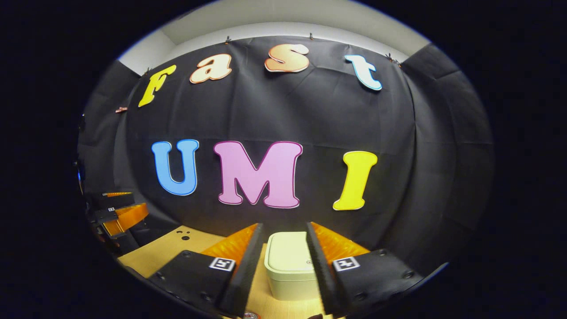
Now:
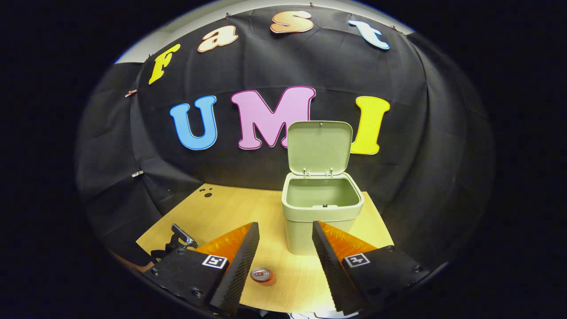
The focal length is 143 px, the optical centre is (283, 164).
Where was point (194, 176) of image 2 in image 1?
[171, 216]
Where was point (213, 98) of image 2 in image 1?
[196, 143]
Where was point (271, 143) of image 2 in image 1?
[253, 201]
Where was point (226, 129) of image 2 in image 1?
[208, 178]
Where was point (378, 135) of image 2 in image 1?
[363, 190]
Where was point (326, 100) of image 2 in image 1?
[313, 158]
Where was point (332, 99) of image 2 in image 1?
[319, 155]
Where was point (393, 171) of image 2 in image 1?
[378, 220]
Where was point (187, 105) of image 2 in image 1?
[169, 144]
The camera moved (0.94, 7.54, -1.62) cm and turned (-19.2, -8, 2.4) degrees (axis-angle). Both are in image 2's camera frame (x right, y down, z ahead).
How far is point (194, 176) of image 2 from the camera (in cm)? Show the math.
Match in image 1: (171, 216)
Lens distortion: too large to triangulate
Depth ≈ 85.6 cm
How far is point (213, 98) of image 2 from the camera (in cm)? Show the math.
Match in image 1: (196, 143)
Lens distortion: too large to triangulate
Depth ≈ 51.8 cm
